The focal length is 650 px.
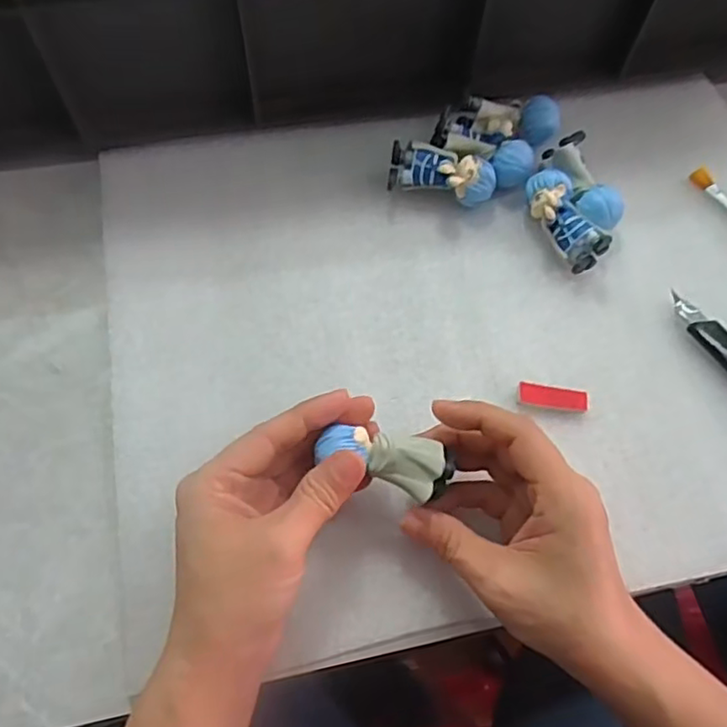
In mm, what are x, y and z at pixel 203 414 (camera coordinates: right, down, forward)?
(-84, 27, 343)

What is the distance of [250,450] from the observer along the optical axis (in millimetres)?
278

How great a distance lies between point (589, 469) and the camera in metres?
0.34

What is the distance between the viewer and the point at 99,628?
30.0cm

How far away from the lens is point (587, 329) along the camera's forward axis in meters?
0.38

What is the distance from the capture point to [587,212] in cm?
38.6

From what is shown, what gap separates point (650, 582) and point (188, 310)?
28.2 cm

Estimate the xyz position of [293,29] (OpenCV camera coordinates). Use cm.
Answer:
(-4.2, -19.9, 40.3)

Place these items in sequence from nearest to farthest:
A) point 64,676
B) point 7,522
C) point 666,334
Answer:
point 64,676
point 7,522
point 666,334

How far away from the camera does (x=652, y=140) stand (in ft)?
1.42

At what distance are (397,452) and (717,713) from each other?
0.17 meters

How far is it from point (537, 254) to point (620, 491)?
148 millimetres

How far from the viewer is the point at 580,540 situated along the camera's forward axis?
264 millimetres

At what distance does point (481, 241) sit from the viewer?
1.311ft

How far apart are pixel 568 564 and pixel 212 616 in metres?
0.14

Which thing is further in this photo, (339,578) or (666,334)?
(666,334)

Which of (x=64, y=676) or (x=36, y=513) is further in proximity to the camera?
(x=36, y=513)

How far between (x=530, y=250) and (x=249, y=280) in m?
0.17

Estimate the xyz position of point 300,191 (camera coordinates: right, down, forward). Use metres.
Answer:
(-0.039, -0.106, 0.410)

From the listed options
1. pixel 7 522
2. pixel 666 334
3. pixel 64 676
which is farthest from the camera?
pixel 666 334

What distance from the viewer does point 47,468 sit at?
0.34m

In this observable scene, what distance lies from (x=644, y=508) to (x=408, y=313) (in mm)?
163
